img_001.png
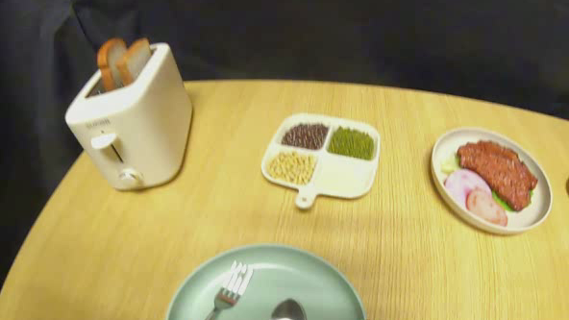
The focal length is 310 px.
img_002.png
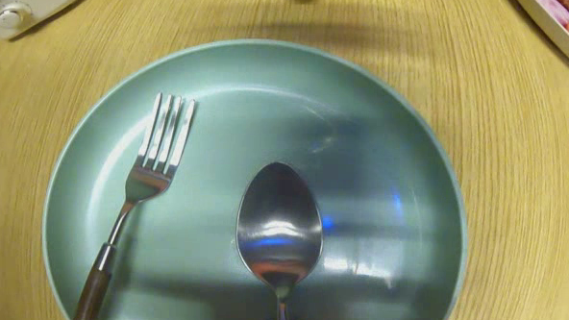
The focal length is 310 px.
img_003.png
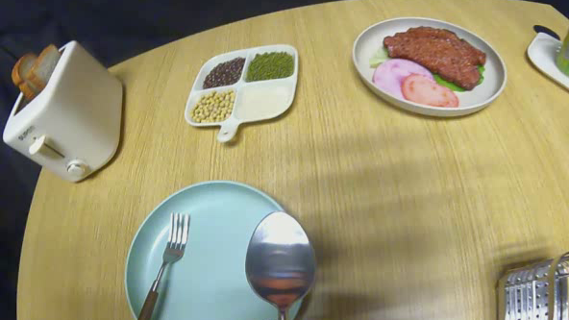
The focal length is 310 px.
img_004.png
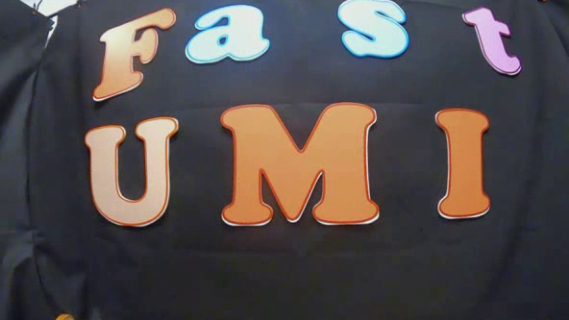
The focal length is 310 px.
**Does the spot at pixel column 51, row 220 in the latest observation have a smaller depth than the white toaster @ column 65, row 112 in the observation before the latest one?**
No.

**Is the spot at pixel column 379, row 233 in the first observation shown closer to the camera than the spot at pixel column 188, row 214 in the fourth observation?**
Yes.

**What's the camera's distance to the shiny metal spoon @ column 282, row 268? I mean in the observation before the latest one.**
14.1cm.

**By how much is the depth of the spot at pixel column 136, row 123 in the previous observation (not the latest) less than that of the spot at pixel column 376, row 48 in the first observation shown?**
12.9cm.

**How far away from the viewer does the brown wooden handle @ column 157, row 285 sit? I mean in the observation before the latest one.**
29.0cm.

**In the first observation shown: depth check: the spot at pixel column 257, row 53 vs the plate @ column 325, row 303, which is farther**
The spot at pixel column 257, row 53.

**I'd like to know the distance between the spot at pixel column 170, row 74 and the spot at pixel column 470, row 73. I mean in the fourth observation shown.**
77.2cm.

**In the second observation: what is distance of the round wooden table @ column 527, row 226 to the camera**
15.0cm.

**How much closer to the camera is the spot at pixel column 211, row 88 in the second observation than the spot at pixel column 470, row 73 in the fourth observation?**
53.2cm.

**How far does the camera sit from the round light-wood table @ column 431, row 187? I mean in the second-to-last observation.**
29.9cm.

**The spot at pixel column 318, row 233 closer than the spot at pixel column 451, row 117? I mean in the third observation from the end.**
Yes.

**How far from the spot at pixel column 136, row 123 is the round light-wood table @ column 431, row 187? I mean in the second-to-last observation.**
46.2cm.

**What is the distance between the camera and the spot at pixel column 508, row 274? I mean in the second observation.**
14.4cm.

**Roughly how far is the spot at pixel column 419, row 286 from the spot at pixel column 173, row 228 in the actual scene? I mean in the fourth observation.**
62.5cm.

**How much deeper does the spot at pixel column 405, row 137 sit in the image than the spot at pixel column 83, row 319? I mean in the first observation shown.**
21.3cm.

